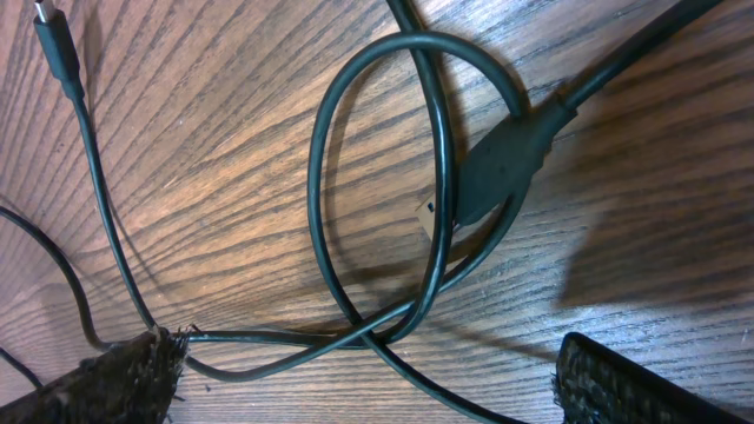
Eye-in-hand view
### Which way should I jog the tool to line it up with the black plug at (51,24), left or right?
Left for the black plug at (51,24).

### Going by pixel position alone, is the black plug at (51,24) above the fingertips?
Yes.

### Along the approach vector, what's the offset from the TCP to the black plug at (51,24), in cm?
Estimated 7.8 cm.

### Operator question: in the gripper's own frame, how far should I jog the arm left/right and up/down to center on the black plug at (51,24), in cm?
Move 11.5 cm to the left and 7.5 cm up.

